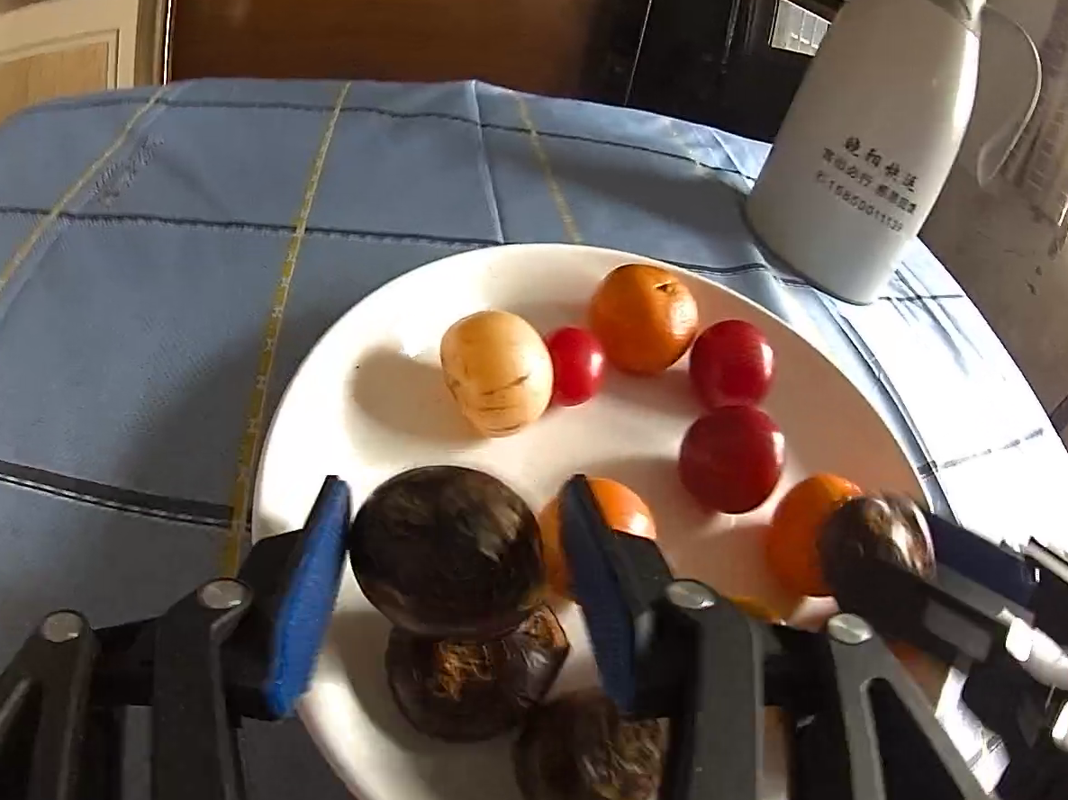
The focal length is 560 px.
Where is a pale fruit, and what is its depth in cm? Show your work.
Pixel: (494, 356)
Opposite edges: (471, 315), (526, 425)
Size in the image = √((526 - 471)² + (425 - 315)²) = 123 px
Real size ≈ 4.0 cm
Distance = focal length × real size / size in the image = 560 × 4.0 / 123 = 18.2 cm
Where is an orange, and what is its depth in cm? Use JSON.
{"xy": [644, 311], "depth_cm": 20.9}
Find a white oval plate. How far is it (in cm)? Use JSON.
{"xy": [364, 408], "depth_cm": 18.2}
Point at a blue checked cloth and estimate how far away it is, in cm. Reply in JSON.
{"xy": [58, 319], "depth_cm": 20.6}
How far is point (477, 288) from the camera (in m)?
0.221
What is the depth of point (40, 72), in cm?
72.0
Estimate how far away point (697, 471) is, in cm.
17.7
